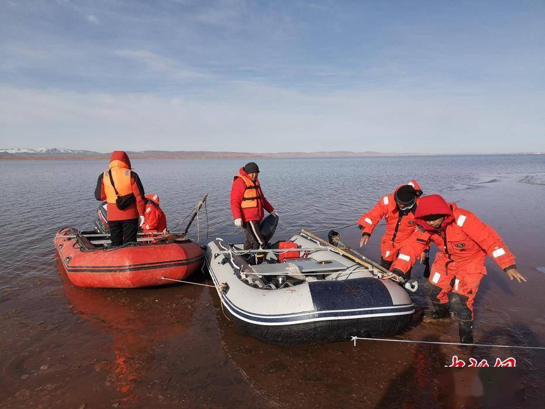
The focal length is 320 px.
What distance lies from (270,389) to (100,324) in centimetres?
250

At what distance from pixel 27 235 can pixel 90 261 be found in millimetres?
4889

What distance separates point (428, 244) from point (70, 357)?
4.16 m

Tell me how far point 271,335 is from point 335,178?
24.9 m

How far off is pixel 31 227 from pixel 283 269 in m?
8.42

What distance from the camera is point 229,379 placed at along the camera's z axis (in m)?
3.07

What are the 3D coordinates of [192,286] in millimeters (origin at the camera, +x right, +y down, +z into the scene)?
(-1325, 1357, 5307)

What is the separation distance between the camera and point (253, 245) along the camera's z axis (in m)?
5.30

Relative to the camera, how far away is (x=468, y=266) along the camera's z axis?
3.27 metres

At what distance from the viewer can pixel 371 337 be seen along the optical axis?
3373 millimetres

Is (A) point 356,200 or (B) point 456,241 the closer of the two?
(B) point 456,241

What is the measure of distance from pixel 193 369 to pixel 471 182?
75.5 feet

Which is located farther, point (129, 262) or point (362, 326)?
point (129, 262)

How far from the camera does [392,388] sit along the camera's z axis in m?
2.90

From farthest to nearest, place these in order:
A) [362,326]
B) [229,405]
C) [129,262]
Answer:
[129,262] > [362,326] > [229,405]

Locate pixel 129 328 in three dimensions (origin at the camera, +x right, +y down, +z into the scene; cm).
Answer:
(-180, 156, 402)

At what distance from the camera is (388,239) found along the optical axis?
181 inches

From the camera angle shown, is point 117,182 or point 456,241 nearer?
point 456,241

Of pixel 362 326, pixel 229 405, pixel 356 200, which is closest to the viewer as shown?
pixel 229 405

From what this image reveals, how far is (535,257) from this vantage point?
5.91m

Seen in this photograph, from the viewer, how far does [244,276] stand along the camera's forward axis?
419 cm

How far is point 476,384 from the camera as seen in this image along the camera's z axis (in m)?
2.90

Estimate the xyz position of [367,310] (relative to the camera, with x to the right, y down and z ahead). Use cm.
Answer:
(97, 108, 326)
